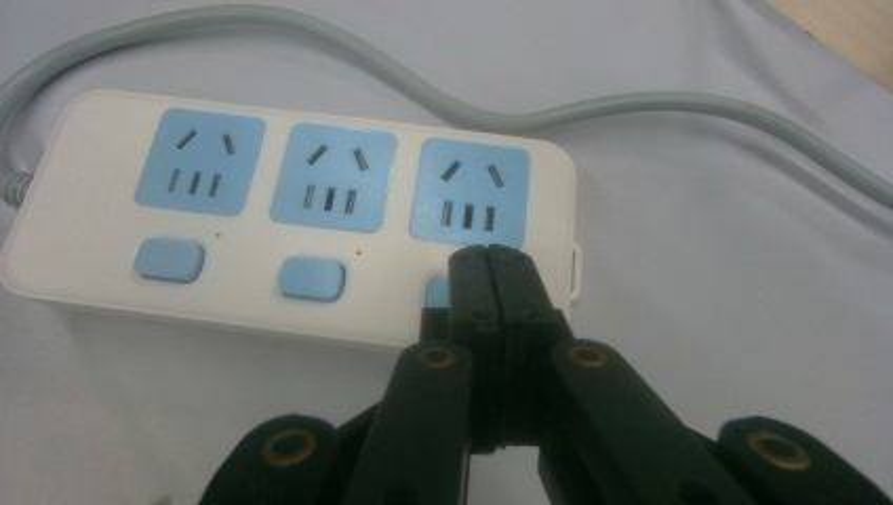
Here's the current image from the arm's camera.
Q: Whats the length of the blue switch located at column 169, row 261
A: 1.9 cm
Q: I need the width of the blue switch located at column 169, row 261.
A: 1.2 cm
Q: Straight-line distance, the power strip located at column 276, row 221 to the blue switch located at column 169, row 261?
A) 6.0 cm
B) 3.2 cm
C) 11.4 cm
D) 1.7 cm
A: B) 3.2 cm
